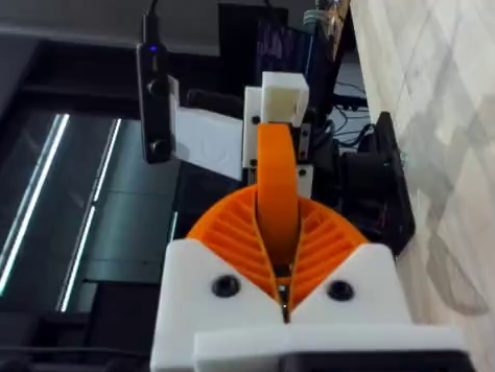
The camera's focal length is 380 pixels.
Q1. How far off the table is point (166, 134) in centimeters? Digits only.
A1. 27.9

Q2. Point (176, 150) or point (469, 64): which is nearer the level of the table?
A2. point (469, 64)

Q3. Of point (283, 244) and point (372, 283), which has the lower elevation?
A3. point (372, 283)

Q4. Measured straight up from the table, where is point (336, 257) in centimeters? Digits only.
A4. 15.3

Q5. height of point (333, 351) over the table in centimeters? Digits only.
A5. 16.1

